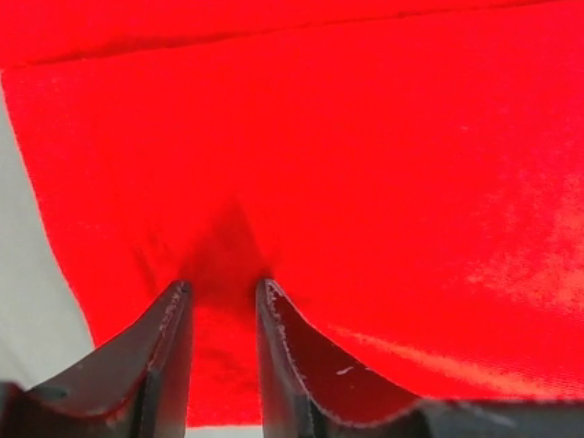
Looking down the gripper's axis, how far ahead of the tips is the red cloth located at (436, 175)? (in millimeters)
about 6 mm
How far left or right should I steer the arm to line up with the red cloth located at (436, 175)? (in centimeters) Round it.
5 cm to the right
